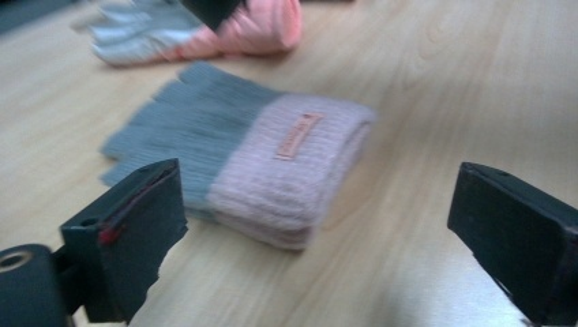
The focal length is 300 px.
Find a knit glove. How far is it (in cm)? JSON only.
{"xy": [149, 32], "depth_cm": 25.9}
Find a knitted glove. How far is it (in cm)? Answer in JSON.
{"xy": [263, 143], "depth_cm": 15.0}
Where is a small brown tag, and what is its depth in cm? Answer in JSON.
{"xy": [288, 149], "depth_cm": 14.5}
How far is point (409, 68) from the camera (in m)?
0.232
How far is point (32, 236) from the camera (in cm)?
16.1
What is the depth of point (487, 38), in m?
0.250
